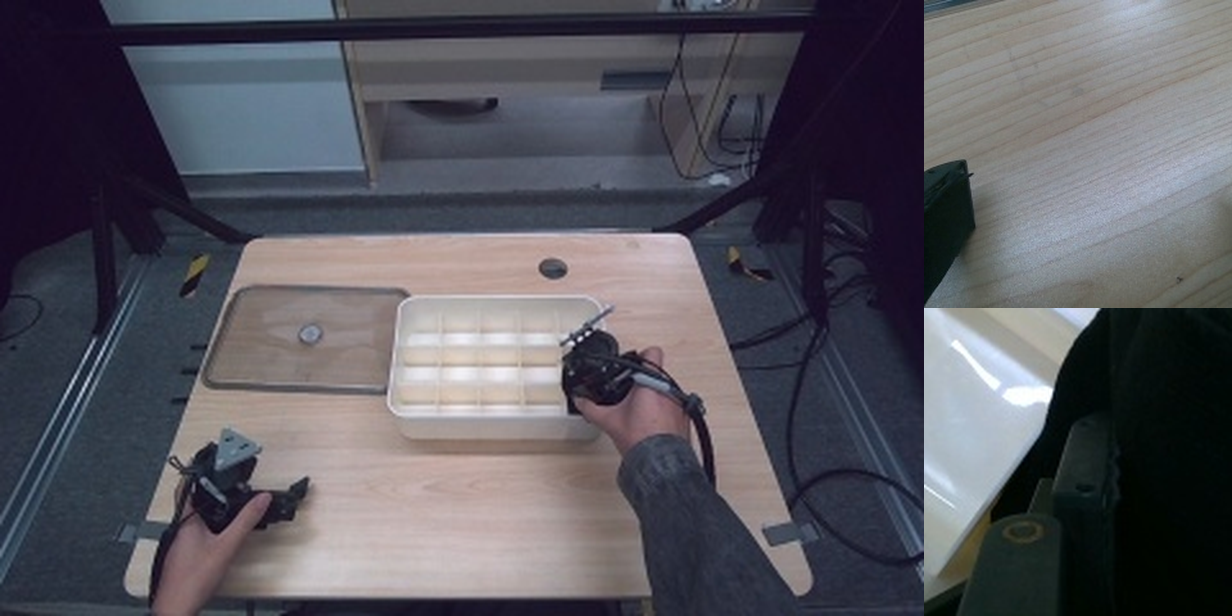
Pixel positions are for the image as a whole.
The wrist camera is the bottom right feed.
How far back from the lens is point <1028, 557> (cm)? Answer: The camera is 6.7 centimetres from point <1028, 557>.
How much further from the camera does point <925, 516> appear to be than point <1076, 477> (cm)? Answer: That's about 7.9 centimetres.
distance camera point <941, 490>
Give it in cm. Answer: Roughly 15.9 centimetres from the viewpoint.
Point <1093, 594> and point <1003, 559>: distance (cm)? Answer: I'd say 1.8 centimetres.
